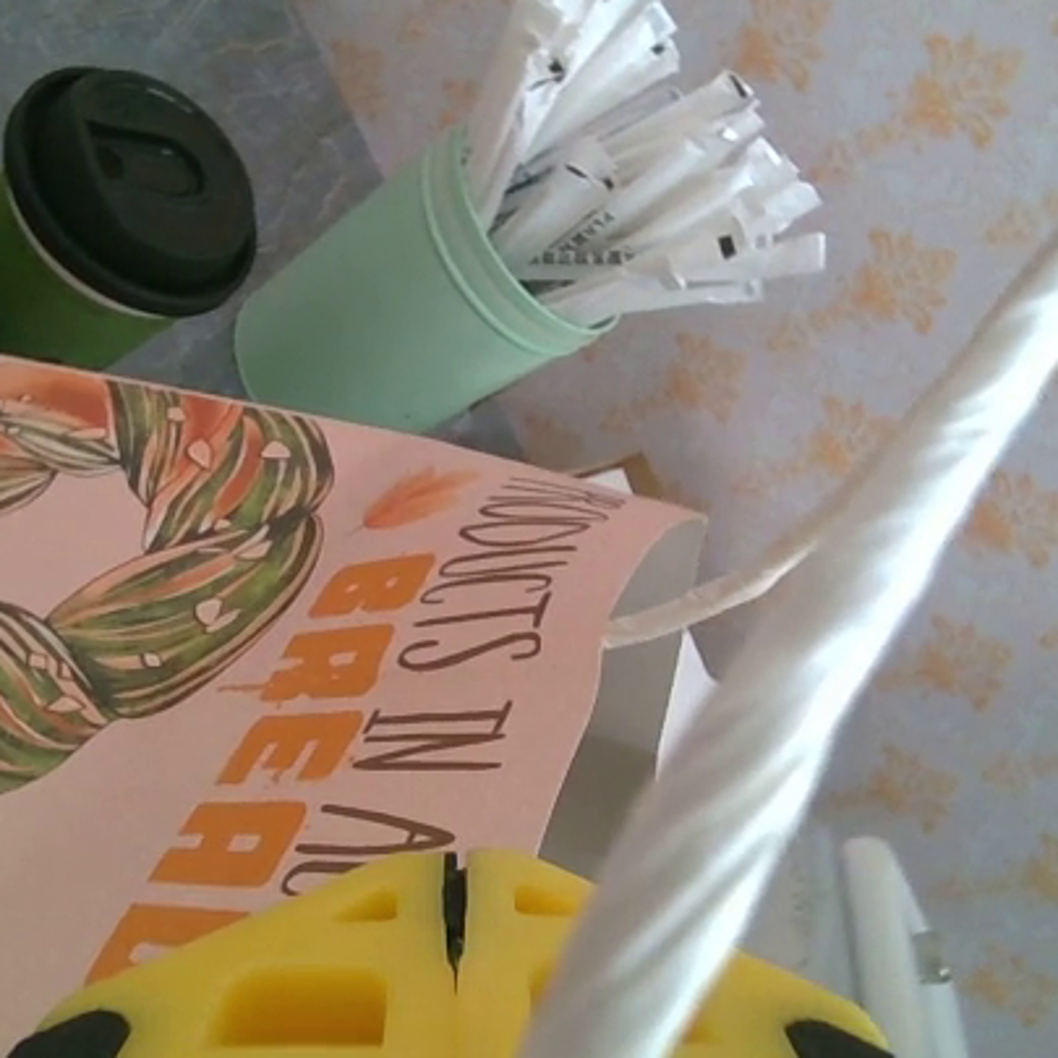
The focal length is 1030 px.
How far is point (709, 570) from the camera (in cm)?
66.0
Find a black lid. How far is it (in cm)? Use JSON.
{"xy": [129, 181], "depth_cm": 32.4}
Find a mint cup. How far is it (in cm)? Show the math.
Location: (395, 322)
Edges: (330, 233), (469, 406)
Size in the image = sqrt((469 - 330)^2 + (406 - 233)^2) = 222 px
Physical size: about 9.8 cm
Depth = focal length * physical size / size in the image = 1030 * 9.8 / 222 = 45.5 cm
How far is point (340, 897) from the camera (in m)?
0.080
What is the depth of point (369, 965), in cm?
7.0
